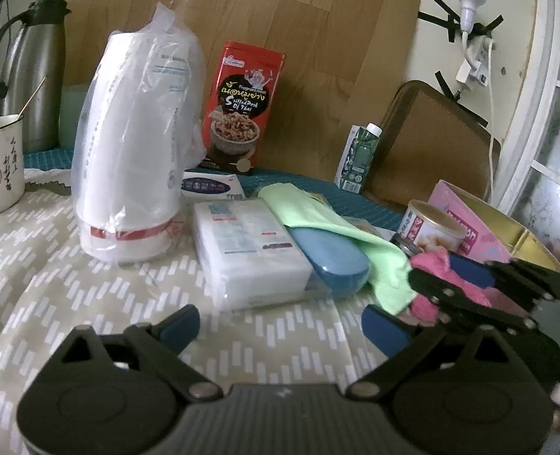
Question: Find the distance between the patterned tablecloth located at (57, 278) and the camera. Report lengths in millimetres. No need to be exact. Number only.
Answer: 135

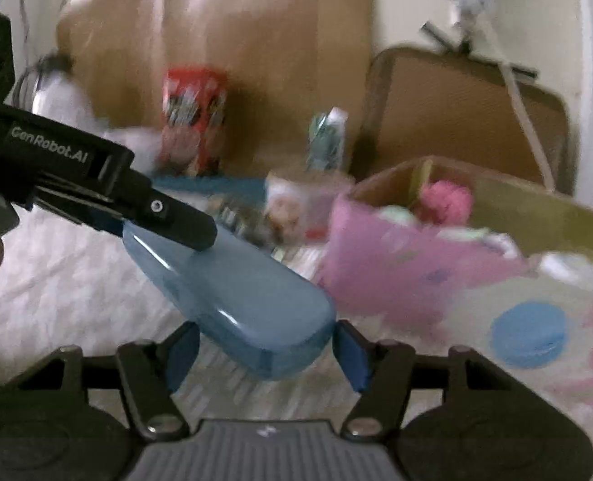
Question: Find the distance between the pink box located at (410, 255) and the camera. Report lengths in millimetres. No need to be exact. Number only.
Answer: 192

